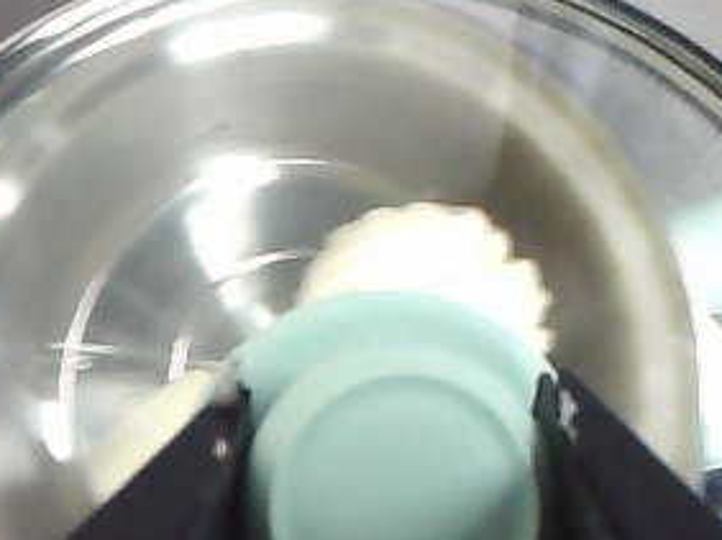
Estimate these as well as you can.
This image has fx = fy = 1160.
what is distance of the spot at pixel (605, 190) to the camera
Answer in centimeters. The spot at pixel (605, 190) is at a depth of 17.6 centimeters.
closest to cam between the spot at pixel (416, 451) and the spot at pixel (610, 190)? Looking at the spot at pixel (416, 451) and the spot at pixel (610, 190), what sits nearer the lens is the spot at pixel (416, 451).
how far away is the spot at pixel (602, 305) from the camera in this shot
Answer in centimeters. Along the camera's viewing axis, the spot at pixel (602, 305) is 17.8 centimeters out.
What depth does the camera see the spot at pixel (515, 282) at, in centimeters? The spot at pixel (515, 282) is at a depth of 18.3 centimeters.
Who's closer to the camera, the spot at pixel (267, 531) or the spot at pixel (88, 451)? Of the spot at pixel (267, 531) and the spot at pixel (88, 451), nearest the camera position is the spot at pixel (267, 531).
